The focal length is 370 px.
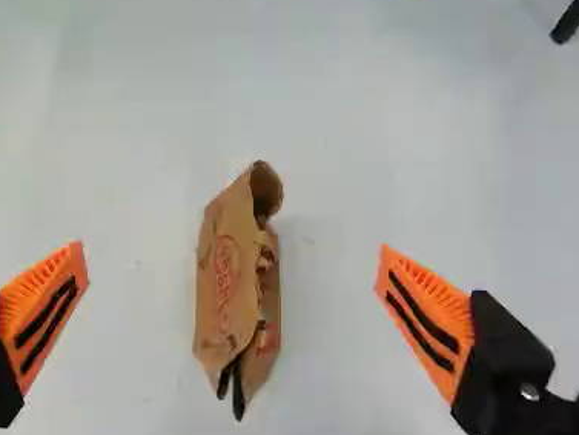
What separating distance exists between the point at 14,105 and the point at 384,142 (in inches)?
41.93

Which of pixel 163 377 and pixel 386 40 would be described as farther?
pixel 386 40

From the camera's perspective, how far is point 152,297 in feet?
2.843

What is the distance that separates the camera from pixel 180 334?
2.802 ft

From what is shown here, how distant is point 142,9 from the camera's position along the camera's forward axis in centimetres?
103.4

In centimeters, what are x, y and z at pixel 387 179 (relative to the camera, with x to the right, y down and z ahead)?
(23.8, -9.8, 95.6)

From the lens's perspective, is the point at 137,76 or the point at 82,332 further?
the point at 137,76

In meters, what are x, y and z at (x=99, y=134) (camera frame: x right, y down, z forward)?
(-0.534, -0.230, 0.944)

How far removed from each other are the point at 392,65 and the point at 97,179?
865mm

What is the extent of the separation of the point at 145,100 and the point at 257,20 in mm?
413

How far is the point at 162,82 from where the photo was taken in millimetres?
984

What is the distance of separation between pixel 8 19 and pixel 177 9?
0.574 meters

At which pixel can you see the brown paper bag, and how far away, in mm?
(238, 294), 627 mm

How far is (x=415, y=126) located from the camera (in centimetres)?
99.0

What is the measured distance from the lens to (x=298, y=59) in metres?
1.018

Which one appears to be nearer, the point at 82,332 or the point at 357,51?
the point at 82,332

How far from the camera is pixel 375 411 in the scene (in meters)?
0.848

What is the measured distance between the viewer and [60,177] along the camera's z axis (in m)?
0.912
